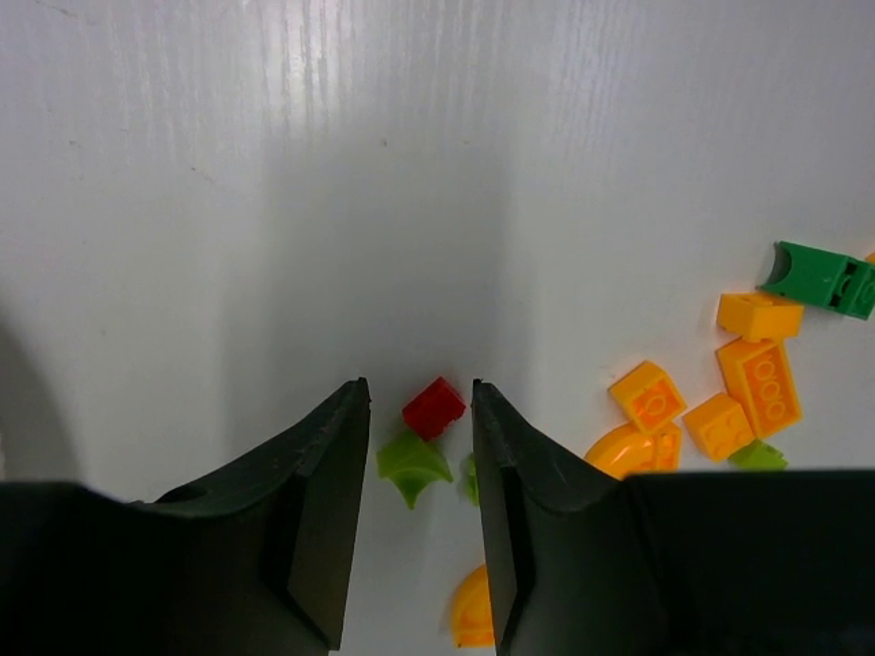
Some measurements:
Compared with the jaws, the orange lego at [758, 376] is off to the right.
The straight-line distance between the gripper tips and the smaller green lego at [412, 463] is 2.0cm.
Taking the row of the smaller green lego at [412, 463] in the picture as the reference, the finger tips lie above it.
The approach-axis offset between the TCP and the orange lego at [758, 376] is 1.1cm.
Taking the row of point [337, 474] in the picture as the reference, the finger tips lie above it.
